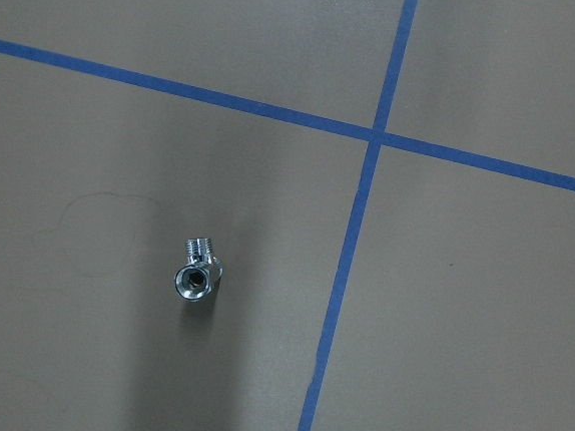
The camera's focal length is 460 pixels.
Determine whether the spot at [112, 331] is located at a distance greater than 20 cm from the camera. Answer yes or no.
Yes.
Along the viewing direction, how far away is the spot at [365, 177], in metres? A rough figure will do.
About 0.36 m.
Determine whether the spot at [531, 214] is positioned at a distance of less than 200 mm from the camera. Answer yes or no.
No.
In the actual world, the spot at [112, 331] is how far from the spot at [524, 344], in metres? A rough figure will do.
About 0.33 m.
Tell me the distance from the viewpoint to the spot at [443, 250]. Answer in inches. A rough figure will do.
About 14 in.
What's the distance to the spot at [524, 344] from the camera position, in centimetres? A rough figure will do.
About 37 cm.
